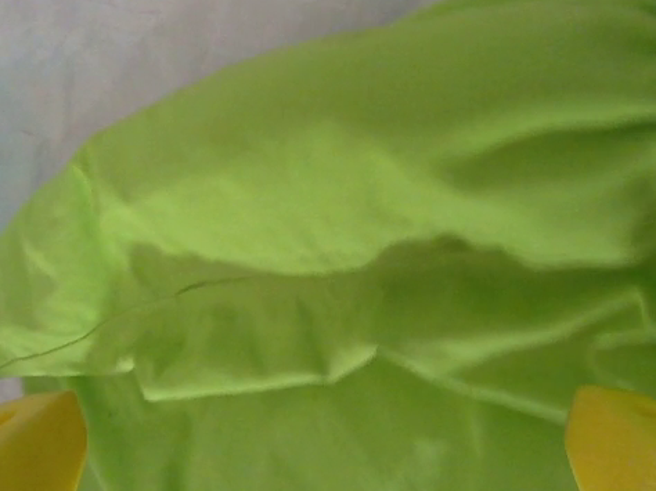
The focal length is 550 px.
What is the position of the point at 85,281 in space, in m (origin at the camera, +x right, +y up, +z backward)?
(-0.104, -0.015, -0.231)

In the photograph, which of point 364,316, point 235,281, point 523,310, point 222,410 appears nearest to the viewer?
point 523,310

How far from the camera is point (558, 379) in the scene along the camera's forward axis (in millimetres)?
121

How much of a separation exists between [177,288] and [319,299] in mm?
69

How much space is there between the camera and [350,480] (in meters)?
0.18

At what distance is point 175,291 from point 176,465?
9.5 centimetres

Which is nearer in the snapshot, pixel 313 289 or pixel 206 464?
pixel 313 289

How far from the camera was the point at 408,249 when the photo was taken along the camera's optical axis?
0.439 ft

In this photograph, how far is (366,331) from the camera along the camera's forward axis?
0.15 m

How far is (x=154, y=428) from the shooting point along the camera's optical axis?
0.27 metres

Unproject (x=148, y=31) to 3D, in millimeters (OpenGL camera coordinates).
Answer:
(-76, 91, -224)

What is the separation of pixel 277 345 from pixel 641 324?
0.340 ft

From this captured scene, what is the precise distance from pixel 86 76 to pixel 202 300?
0.14 meters

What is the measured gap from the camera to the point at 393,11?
0.16m

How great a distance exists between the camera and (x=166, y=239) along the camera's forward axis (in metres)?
0.18

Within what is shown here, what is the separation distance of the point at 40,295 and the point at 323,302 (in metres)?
0.16

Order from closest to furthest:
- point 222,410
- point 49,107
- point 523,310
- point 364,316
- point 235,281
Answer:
point 523,310
point 364,316
point 235,281
point 222,410
point 49,107

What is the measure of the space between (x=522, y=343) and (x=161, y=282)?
13.7 centimetres

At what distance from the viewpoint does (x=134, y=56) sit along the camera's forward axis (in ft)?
0.77

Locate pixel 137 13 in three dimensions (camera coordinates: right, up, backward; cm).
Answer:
(-8.2, 10.0, -22.5)

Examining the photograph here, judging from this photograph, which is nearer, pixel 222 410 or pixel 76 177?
pixel 76 177

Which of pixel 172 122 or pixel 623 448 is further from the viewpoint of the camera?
pixel 172 122

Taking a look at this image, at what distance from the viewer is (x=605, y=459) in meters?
0.09
